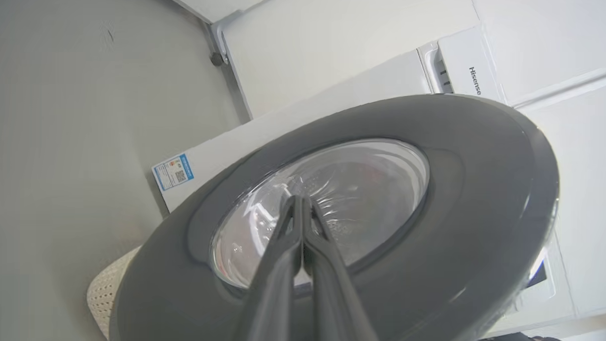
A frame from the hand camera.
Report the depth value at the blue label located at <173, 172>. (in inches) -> About 23.0 inches
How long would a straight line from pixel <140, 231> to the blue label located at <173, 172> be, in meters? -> About 0.147 meters
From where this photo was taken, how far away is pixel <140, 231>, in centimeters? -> About 52.2 centimeters
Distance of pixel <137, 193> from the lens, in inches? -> About 21.2 inches
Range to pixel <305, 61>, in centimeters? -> About 102.9 centimeters
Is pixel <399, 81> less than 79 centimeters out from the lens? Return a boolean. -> True
